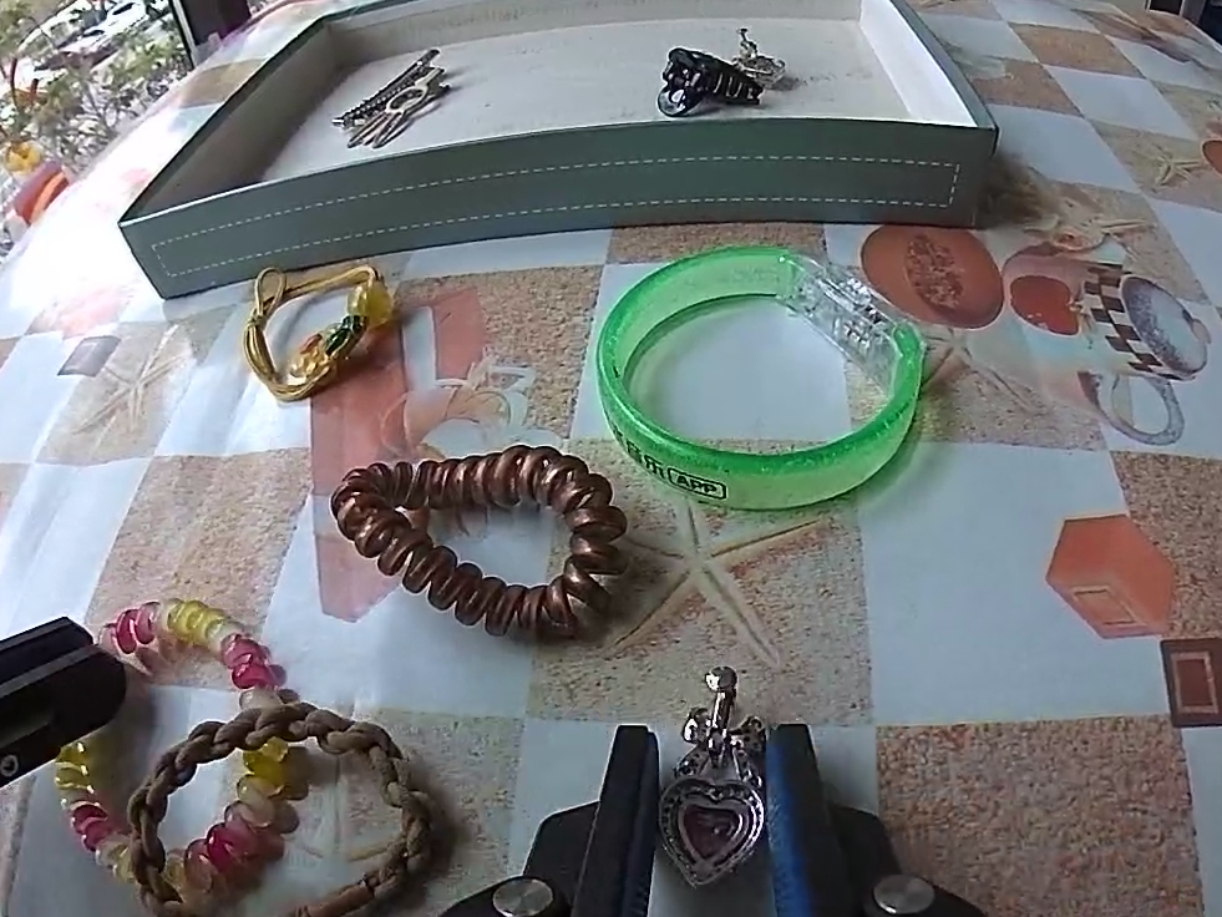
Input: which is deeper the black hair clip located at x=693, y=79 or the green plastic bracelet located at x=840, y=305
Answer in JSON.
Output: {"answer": "black hair clip"}
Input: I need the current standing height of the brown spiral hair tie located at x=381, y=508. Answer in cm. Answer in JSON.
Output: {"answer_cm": 2.3}
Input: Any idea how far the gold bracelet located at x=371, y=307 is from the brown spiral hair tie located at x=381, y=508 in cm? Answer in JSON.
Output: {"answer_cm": 8.6}
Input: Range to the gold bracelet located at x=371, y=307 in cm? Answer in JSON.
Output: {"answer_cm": 18.8}
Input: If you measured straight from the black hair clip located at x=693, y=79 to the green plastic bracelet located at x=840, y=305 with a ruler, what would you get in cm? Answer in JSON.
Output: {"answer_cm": 13.2}
